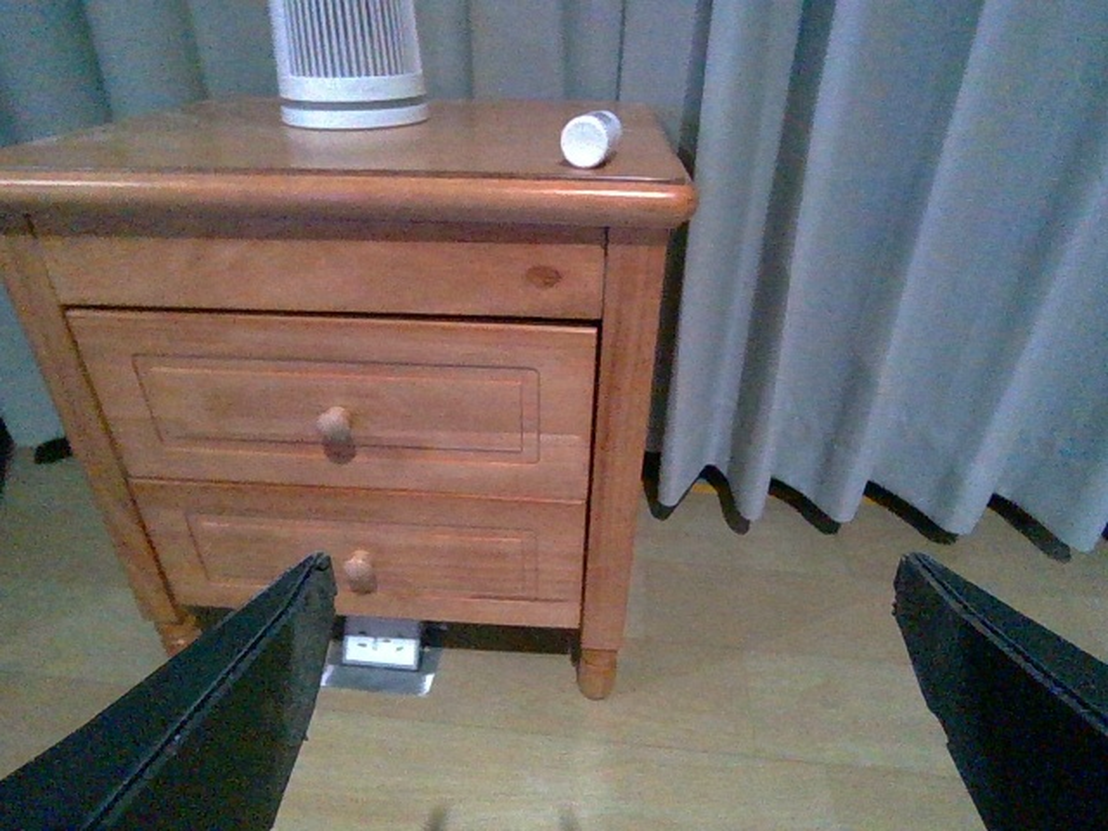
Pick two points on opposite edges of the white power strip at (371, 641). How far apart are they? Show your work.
Actual size ≈ 8.3 cm
Edges: (343, 639), (421, 645)
Size in pixels = sqrt((421 - 343)^2 + (645 - 639)^2) = 78 px
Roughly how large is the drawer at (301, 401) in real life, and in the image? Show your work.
Actual size ≈ 38.0 cm
Edges: (98, 394), (591, 413)
Size in pixels = sqrt((591 - 98)^2 + (413 - 394)^2) = 493 px
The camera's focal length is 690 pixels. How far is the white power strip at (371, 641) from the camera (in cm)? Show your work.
Distance = focal length * actual size / size in pixels = 690 * 8.3 / 78 = 73.4 cm
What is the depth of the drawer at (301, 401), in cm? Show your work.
Distance = focal length * actual size / size in pixels = 690 * 38.0 / 493 = 53.2 cm
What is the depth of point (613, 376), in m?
0.49
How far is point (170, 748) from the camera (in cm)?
6.4
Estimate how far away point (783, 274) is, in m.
0.75
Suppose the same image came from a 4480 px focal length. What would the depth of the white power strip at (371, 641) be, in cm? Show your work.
Distance = focal length * actual size / size in pixels = 4480 * 8.3 / 78 = 476.7 cm
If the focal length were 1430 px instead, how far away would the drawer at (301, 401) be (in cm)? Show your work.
Distance = focal length * actual size / size in pixels = 1430 * 38.0 / 493 = 110.2 cm
